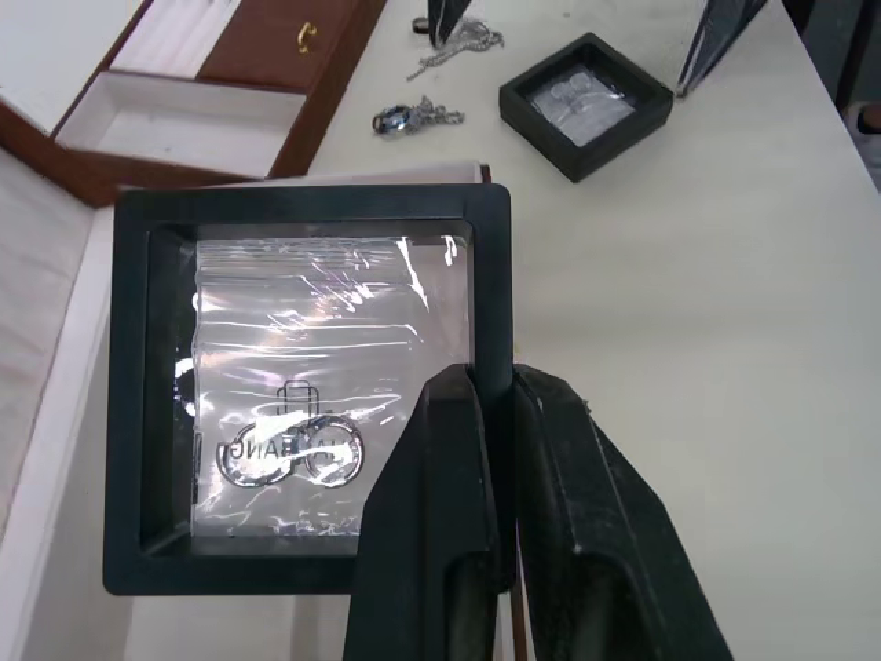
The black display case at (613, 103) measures 7.2 cm across.
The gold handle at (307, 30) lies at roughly 33.1 cm from the camera.
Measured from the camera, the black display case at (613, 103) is 31.0 cm away.
